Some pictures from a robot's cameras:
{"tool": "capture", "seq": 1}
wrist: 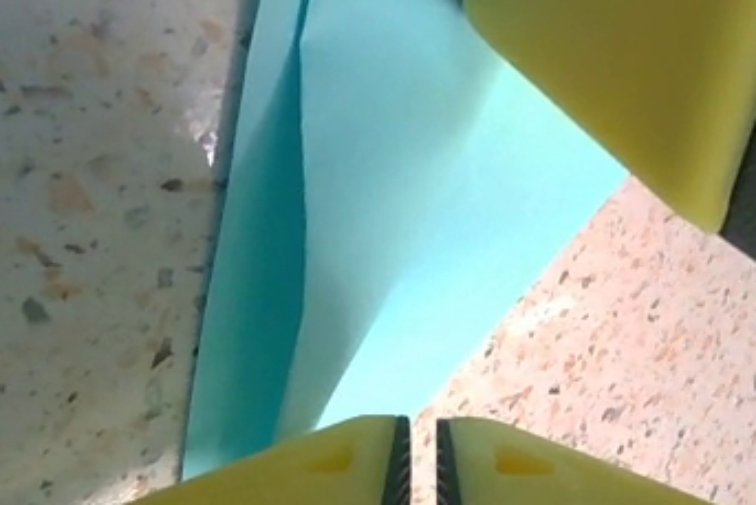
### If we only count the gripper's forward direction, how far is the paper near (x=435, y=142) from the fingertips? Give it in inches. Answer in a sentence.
In the gripper's forward direction, the gap from the tips to the paper near (x=435, y=142) measures 1.1 inches.

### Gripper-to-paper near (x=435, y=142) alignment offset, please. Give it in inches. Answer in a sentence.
Pointing the fingers straight at the paper near (x=435, y=142) calls for a shift of 0.0 inches to the right and 1.0 inches up.

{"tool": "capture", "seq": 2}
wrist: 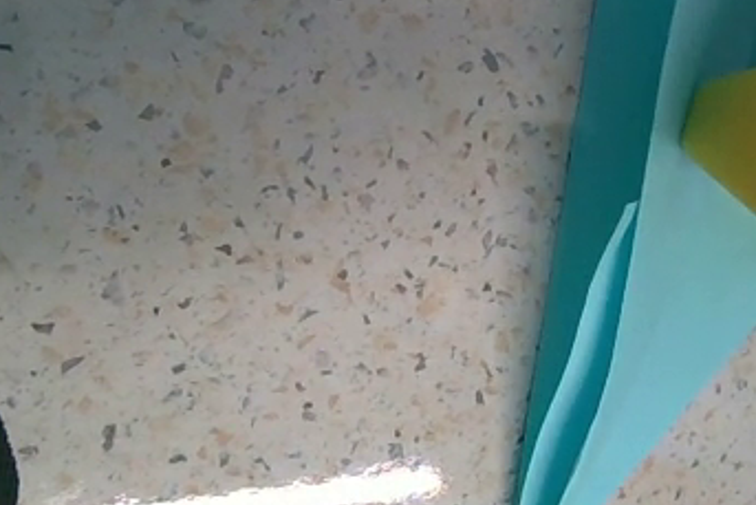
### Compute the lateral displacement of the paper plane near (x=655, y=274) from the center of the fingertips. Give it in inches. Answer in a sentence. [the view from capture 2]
For the fingers to line up with the paper plane near (x=655, y=274), the hand should shift 2.0 inches to the right.

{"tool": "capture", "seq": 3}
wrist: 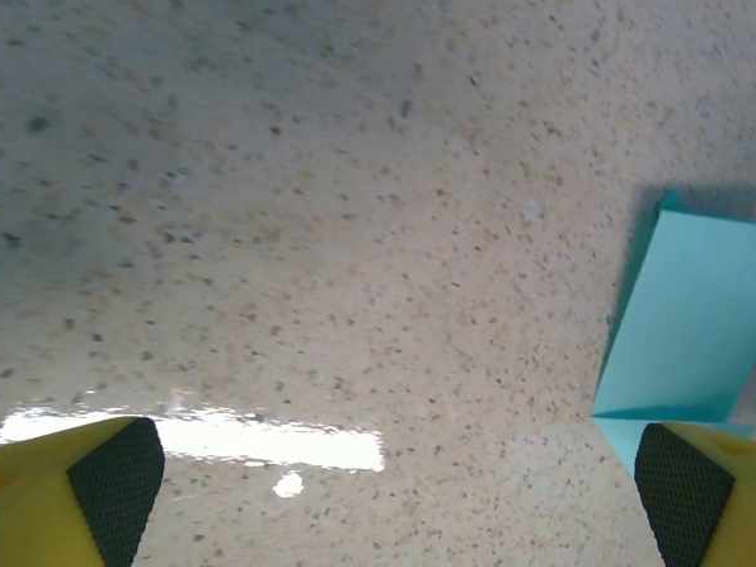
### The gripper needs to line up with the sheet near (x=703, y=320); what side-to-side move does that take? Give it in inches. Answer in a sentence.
The arm's lateral step to align the jaws with the sheet near (x=703, y=320) is 5.8 inches to the right.

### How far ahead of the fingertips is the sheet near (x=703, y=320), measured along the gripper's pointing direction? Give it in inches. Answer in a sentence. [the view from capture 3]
The forward offset of the sheet near (x=703, y=320) from the gripper's fingertips along the tool axis is 5.3 inches.

